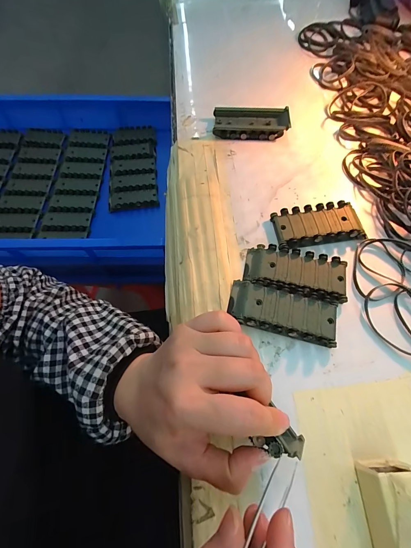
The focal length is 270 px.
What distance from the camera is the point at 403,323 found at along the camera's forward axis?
254 millimetres

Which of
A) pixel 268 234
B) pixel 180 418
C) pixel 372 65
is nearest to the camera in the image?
pixel 180 418

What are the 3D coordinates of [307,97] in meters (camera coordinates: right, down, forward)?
(0.152, -0.263, 0.407)

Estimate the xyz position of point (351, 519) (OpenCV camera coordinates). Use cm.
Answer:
(10.4, 17.4, 19.3)

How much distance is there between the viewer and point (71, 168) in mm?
561

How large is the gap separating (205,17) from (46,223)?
646 mm

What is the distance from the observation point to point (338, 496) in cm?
19.9

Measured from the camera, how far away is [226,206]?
31.5 cm

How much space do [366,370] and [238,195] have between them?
0.223 m

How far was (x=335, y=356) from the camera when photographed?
241mm

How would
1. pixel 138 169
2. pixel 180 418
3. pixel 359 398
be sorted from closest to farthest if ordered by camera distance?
pixel 180 418 < pixel 359 398 < pixel 138 169

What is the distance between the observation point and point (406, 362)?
0.782 ft

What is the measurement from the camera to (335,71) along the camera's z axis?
1.373 feet

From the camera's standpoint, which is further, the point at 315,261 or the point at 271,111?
the point at 271,111

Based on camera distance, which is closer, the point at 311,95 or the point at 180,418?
the point at 180,418

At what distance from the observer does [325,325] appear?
242mm

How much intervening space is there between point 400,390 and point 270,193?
23.3 cm

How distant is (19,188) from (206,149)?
0.416 meters

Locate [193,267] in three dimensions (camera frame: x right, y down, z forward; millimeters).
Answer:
(-12, -7, 275)

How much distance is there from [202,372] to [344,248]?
211 millimetres

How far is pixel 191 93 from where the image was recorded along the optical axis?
1.327 feet

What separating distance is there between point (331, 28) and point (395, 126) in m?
0.258

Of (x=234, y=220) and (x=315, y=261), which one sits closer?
(x=315, y=261)
